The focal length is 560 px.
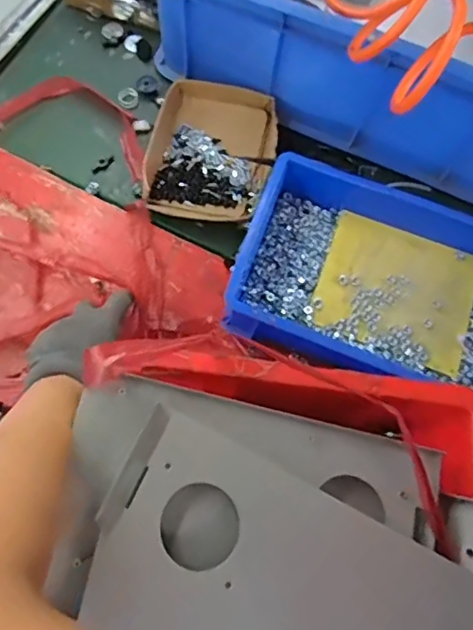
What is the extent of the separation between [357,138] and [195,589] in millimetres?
523

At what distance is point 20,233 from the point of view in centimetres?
63.5

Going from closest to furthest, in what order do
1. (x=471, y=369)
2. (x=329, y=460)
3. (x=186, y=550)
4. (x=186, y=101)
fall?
(x=186, y=550) < (x=329, y=460) < (x=471, y=369) < (x=186, y=101)

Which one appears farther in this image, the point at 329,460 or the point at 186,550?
the point at 329,460

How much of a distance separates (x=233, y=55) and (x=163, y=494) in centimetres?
50.1

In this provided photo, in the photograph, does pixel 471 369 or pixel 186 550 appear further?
pixel 471 369

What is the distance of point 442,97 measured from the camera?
1.889 feet

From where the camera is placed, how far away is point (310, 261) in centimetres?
64.4

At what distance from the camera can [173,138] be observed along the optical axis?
2.244ft

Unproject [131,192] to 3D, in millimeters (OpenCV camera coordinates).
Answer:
(-130, -153, 668)

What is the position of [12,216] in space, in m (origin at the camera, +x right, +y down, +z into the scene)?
(-0.268, -0.119, 0.640)

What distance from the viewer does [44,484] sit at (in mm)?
343

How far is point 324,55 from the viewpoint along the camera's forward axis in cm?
58.0

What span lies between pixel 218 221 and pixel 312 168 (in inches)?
4.97

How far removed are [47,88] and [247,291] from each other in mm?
388

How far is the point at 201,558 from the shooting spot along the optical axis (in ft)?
1.311

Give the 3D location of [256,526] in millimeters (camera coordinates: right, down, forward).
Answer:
(12, 142, 410)

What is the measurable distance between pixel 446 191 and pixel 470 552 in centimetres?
41.7

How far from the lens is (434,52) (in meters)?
0.367

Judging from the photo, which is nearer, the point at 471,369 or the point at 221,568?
the point at 221,568

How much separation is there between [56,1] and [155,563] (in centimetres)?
74.1

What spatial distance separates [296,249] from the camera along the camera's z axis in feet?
2.131

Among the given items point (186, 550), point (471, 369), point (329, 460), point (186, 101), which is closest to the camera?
point (186, 550)
